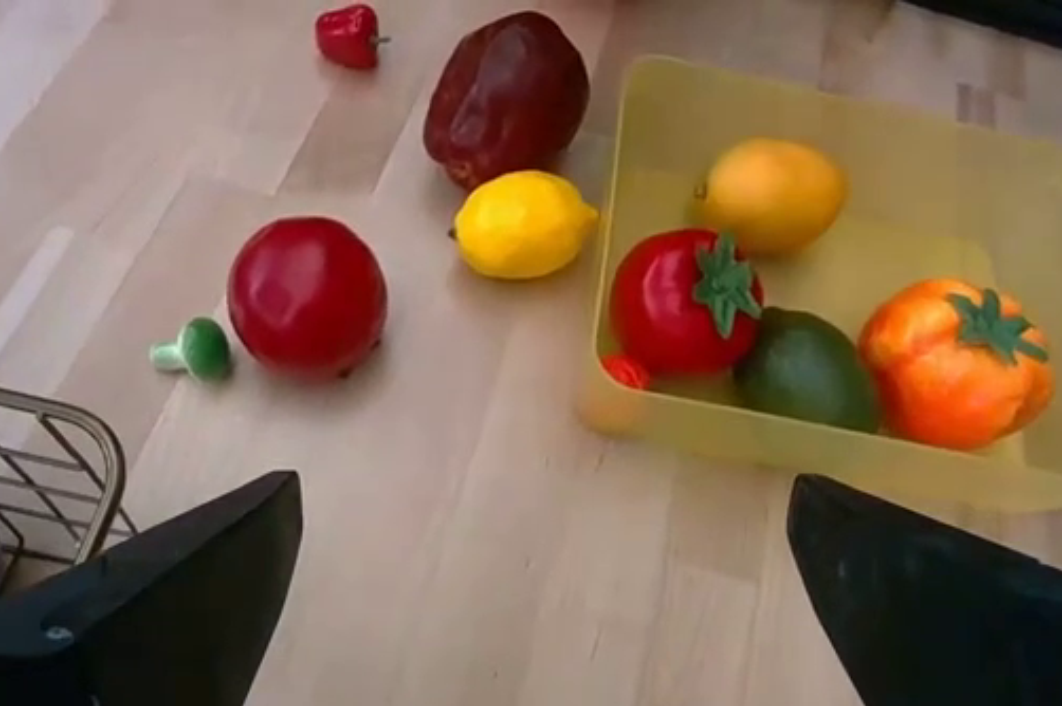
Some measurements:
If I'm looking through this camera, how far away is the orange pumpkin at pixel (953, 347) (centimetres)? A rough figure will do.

I'd say 30 centimetres.

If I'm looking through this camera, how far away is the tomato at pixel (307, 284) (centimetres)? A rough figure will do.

I'd say 28 centimetres.

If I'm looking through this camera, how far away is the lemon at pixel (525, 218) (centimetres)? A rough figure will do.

I'd say 32 centimetres.

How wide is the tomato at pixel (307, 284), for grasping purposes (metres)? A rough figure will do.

Approximately 0.07 metres.

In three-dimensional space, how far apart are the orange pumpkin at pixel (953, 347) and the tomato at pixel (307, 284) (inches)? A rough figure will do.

Somewhere around 11 inches.

